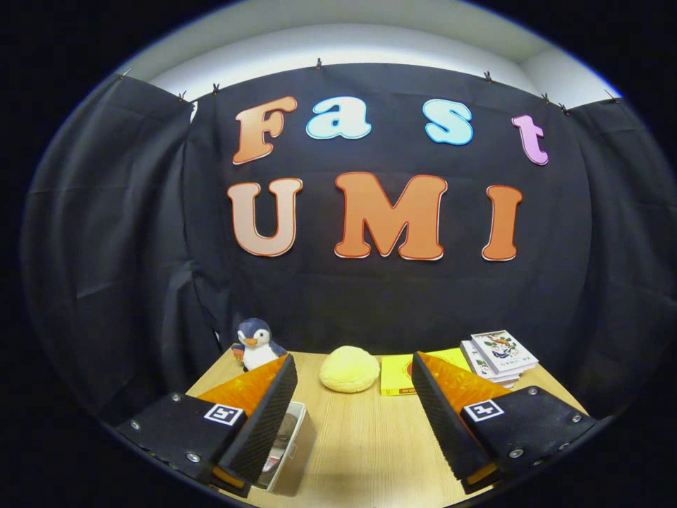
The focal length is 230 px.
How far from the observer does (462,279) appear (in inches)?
28.09

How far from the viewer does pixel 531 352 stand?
69.0cm

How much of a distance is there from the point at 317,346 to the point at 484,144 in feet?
3.576

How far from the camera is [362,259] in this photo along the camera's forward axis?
0.758m

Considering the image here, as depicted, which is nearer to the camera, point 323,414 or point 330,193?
point 323,414

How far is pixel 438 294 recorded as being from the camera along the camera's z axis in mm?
734

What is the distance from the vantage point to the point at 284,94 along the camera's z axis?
73.4 cm

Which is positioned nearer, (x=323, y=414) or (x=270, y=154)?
(x=323, y=414)

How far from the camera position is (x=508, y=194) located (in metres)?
0.637

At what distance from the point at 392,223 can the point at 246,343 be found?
1.984 ft

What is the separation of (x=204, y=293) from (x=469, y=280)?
107.6 centimetres

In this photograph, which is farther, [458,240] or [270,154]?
[270,154]

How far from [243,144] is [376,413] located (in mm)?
1139

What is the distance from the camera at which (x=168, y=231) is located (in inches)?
31.70

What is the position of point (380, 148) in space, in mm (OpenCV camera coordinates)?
(134, -407, 693)

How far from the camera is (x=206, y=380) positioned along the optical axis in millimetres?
532

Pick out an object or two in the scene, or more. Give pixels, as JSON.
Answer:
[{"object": "desk", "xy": [369, 444]}, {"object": "white storage box", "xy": [293, 441]}]

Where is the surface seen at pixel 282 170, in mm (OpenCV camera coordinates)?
(-207, -348, 775)
